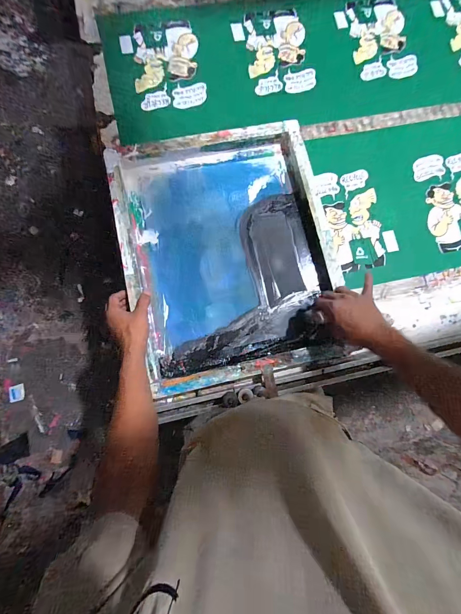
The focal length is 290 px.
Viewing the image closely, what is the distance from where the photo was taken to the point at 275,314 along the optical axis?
25.54 inches

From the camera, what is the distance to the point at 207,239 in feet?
2.170

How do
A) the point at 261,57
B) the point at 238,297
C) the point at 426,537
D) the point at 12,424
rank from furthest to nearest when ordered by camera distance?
the point at 12,424, the point at 261,57, the point at 238,297, the point at 426,537

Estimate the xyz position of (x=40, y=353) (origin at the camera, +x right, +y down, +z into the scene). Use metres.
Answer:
(-0.843, 0.209, 1.275)

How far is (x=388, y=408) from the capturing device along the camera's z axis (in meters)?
1.285

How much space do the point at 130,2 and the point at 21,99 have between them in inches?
45.25

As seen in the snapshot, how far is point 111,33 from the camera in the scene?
0.722m

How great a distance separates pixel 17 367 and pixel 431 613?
59.83 inches

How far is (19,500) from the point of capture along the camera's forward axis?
3.777ft

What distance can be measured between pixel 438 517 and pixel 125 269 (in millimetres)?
593

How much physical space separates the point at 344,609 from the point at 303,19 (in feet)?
3.695

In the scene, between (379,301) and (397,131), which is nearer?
(379,301)

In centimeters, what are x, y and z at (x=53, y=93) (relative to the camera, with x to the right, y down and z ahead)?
(-93.5, -112.7, 151.7)

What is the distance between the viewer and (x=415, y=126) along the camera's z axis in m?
0.752

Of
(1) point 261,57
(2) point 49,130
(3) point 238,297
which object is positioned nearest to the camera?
(3) point 238,297

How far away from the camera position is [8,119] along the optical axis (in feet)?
4.924

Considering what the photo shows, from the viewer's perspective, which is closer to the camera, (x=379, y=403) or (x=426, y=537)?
(x=426, y=537)

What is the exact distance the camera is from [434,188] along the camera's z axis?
2.352 feet

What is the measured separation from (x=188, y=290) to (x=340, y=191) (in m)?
0.446

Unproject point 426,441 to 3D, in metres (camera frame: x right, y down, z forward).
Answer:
(0.813, 0.558, 1.191)

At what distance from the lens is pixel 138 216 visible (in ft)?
2.160

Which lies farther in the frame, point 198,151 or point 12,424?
point 12,424

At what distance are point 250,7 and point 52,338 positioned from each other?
4.534 feet
